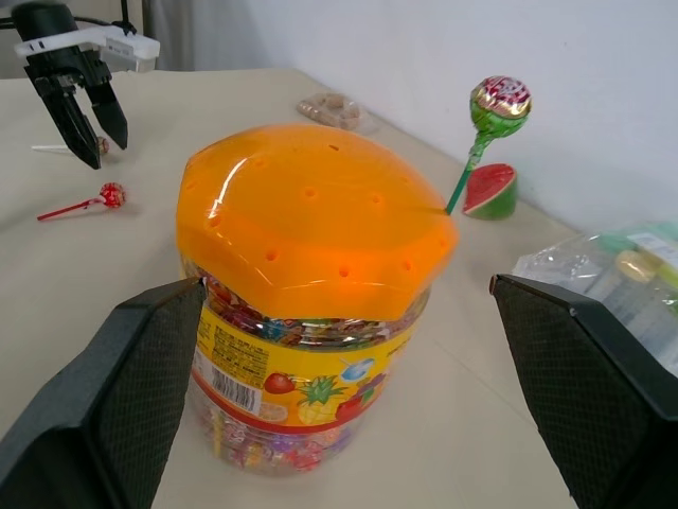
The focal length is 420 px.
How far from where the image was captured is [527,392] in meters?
0.09

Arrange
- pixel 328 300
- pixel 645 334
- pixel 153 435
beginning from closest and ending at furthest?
pixel 153 435 < pixel 328 300 < pixel 645 334

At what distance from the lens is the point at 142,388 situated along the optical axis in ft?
0.22

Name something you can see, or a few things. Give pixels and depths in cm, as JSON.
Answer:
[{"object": "jar", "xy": [314, 275], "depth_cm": 16.0}]

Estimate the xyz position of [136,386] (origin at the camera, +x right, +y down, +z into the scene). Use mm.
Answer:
(-30, 21, 65)

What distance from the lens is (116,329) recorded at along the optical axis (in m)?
0.07

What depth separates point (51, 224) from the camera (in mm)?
395

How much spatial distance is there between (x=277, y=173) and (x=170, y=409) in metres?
0.13

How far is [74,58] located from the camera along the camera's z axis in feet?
1.20

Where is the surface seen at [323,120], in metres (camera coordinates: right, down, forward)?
(-0.011, -0.234, 0.739)

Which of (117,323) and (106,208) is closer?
(117,323)

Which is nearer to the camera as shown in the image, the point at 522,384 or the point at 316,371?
the point at 522,384

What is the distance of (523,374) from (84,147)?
0.44 metres

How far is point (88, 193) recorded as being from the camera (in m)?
0.44

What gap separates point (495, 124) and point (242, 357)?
0.15 meters

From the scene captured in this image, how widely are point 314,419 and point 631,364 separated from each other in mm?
185

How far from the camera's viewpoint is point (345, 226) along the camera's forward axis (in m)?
0.17

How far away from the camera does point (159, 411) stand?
0.07m
